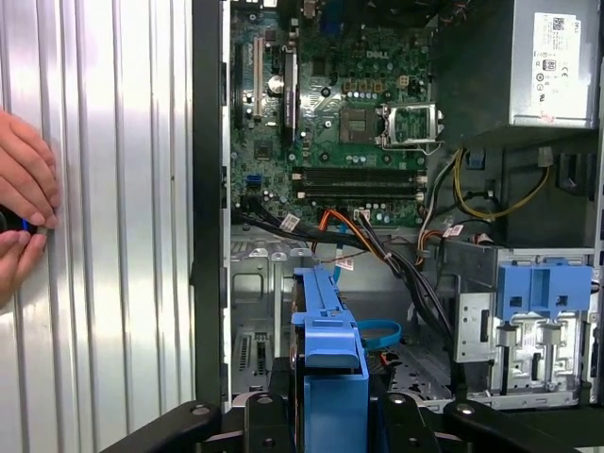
Next, the distance between the grey power supply seen at (557, 66) and the drive cage seen at (478, 330). Tell me briefly.

Estimated: 23.5 centimetres.

Distance to the blue clip seen at (543, 293) exceeds distance to the disk seen at (328, 368) by how much? Answer in a sentence.

That's about 19.8 centimetres.

Could you estimate how far the surface at (113, 136) is from the camera? Tell me briefly.

Close to 43.2 centimetres.

